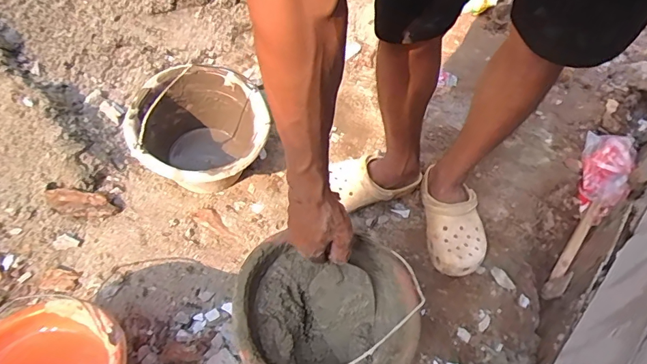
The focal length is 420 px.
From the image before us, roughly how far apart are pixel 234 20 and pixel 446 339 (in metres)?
0.835

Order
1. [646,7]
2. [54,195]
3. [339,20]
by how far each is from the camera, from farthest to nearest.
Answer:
[54,195] → [646,7] → [339,20]

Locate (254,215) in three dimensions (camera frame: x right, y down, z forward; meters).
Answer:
(-0.136, 0.066, 0.835)

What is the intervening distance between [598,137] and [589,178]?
0.360 feet

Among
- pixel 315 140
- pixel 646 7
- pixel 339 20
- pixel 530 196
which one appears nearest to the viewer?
pixel 339 20

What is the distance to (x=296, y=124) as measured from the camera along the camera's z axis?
421 millimetres

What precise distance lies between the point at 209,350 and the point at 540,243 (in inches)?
27.65

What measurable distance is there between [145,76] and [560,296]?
0.998 m

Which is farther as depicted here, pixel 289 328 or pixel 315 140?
pixel 289 328

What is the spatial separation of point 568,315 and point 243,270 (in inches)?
22.05

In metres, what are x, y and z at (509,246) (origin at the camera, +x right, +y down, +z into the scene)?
(0.373, 0.129, 0.852)

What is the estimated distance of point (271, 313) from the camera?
0.588 meters

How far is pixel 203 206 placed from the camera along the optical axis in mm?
832

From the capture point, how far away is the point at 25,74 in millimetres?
870

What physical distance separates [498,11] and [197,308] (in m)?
1.099

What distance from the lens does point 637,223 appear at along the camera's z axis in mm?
768

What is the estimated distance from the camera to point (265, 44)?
37.1 cm

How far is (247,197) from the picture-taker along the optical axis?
0.859 meters

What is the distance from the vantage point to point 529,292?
0.830m

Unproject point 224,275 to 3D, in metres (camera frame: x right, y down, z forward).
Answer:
(-0.174, 0.166, 0.751)

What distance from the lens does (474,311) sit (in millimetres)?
766

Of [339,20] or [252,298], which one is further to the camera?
[252,298]

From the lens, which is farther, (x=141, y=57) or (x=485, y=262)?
(x=141, y=57)
